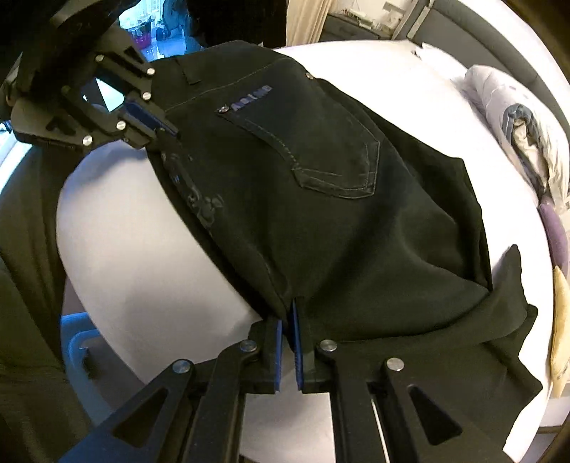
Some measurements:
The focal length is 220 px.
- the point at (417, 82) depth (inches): 12.0
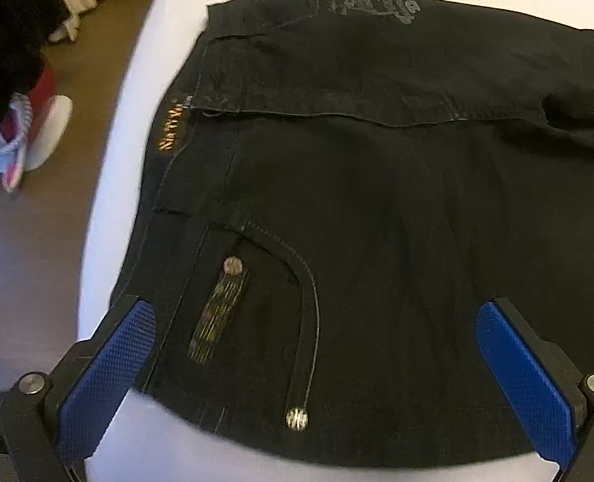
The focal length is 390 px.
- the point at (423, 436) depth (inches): 6.4
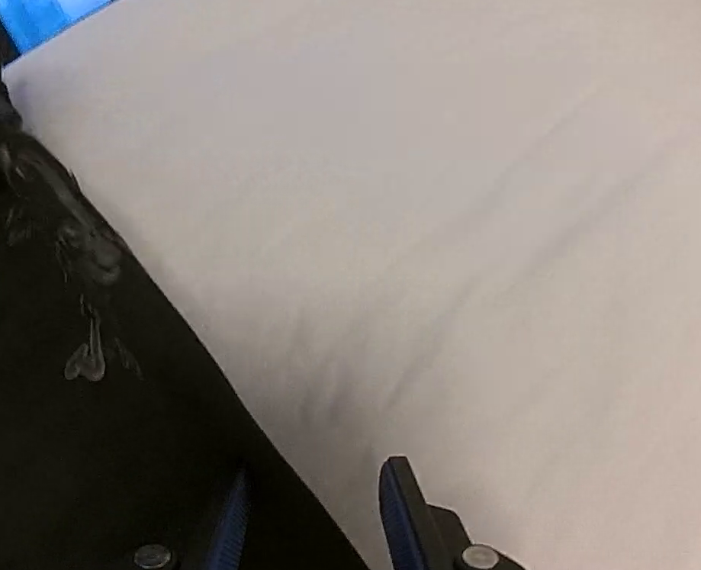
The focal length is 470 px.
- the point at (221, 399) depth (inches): 5.1
